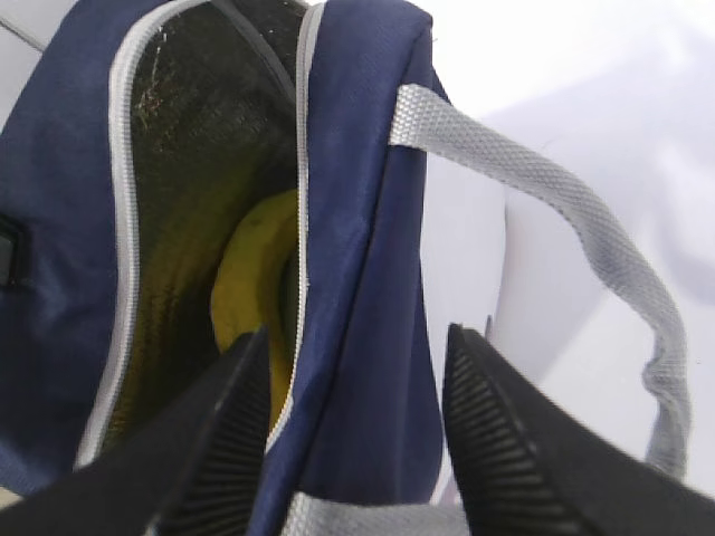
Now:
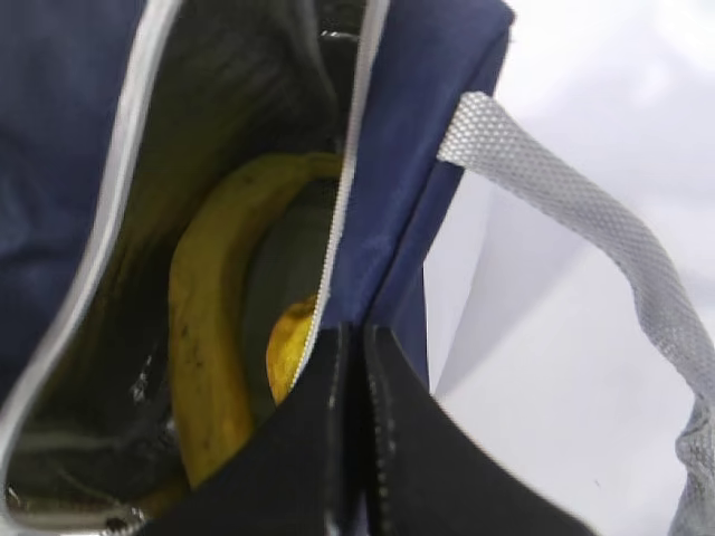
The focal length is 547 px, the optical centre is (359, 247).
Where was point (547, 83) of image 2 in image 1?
[646, 97]
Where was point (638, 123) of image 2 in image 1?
out of view
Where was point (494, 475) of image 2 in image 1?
on the gripper
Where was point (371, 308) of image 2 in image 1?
moved
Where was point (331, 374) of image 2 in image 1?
on the gripper
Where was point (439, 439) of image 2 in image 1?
on the gripper
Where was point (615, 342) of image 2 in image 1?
out of view
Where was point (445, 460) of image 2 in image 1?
on the gripper
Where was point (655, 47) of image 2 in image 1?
out of view
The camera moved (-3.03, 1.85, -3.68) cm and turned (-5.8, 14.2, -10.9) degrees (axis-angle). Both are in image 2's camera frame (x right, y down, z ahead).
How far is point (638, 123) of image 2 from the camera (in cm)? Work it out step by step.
In image 1: out of view, so can't triangulate
Depth ~ 37.6 cm
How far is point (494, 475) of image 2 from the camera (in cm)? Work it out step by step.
In image 1: it moves with the camera, so can't triangulate
Depth ~ 6.8 cm
